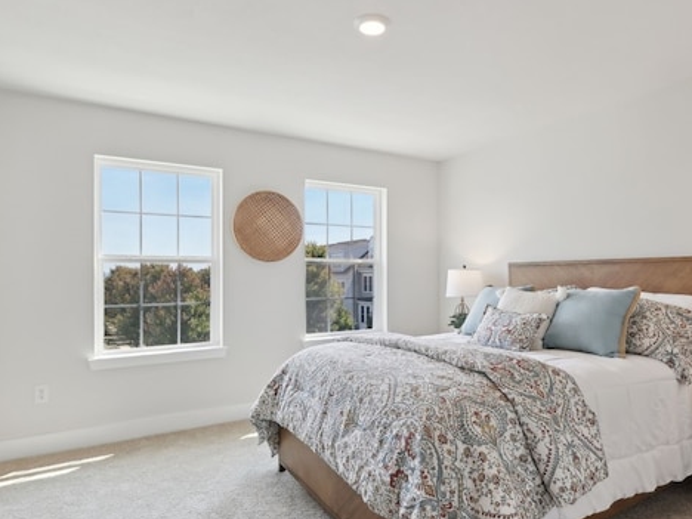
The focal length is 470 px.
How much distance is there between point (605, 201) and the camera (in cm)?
335

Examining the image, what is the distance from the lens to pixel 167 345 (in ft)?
12.6

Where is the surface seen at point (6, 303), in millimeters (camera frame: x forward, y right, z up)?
(3291, -2186, -293)

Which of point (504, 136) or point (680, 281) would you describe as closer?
point (680, 281)

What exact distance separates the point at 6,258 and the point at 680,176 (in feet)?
14.4

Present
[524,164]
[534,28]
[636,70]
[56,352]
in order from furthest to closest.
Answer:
1. [524,164]
2. [56,352]
3. [636,70]
4. [534,28]

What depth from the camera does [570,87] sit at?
301 centimetres

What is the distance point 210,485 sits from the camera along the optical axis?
8.86ft

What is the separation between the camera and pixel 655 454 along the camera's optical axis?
81.8 inches

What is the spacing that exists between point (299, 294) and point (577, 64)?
2769 mm

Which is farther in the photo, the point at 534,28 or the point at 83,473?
the point at 83,473

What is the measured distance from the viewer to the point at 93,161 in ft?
11.7

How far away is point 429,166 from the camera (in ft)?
16.5

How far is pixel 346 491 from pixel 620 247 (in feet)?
8.31

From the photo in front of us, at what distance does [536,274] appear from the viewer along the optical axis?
3.77 m

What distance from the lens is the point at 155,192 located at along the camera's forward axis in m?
3.86

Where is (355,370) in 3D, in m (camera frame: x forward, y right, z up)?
(2.20, 0.05, -0.52)

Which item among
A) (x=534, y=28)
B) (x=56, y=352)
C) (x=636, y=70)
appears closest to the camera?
(x=534, y=28)

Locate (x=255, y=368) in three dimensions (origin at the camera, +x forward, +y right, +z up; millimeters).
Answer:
(4049, -752, -923)

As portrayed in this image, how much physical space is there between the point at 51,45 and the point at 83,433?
8.10 ft

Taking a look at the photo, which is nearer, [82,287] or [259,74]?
[259,74]

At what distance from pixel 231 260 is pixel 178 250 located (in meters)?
0.41

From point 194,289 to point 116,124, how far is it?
1326 millimetres
